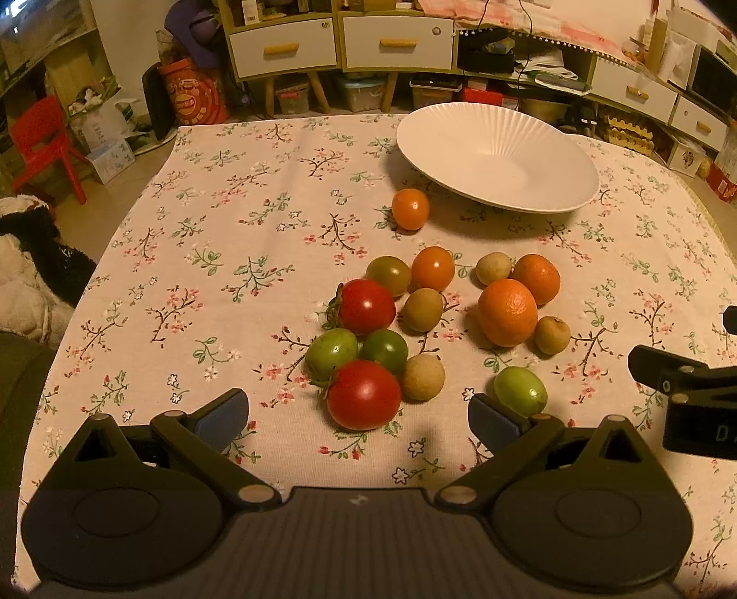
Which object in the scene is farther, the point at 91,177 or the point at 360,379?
the point at 91,177

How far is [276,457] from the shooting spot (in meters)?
0.18

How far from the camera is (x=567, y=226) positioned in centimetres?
27.7

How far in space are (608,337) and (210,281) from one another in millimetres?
316

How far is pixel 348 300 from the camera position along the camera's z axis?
0.687 feet

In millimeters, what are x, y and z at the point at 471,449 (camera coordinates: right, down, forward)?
(66, 78, 181)

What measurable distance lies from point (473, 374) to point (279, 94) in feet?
4.20

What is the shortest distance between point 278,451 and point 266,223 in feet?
0.66

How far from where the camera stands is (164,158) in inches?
42.57

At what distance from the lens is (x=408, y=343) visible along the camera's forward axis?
0.22 m

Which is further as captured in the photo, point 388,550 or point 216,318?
point 216,318

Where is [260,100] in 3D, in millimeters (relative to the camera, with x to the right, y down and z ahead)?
(-384, -844, 1120)

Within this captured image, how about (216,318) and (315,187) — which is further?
(315,187)

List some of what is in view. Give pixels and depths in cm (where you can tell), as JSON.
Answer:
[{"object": "red chair", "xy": [43, 138]}, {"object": "white ribbed plate", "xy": [497, 156], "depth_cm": 33.1}]

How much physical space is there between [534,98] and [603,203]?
40.94 inches

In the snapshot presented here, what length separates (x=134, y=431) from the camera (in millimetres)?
84

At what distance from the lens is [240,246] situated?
0.925 feet

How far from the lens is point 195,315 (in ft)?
0.80
